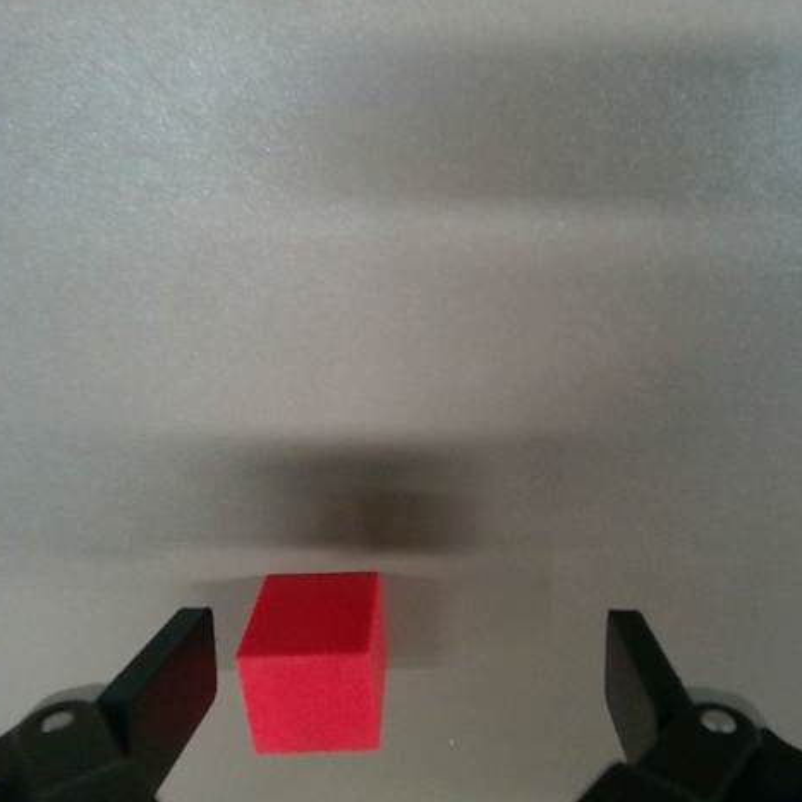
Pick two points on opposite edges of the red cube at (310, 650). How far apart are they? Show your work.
Actual span ≈ 4.9 cm
Opposite edges: (308, 573), (315, 753)
Span in pixels = sqrt((315 - 308)^2 + (753 - 573)^2) = 180 px
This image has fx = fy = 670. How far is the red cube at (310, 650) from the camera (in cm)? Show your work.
Depth = focal length * actual span / span in pixels = 670 * 4.9 / 180 = 18.2 cm
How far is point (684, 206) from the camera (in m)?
0.16
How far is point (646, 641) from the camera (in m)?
0.13
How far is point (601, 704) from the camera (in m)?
0.22
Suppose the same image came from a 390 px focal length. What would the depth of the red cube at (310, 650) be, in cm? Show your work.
Depth = focal length * actual span / span in pixels = 390 * 4.9 / 180 = 10.6 cm
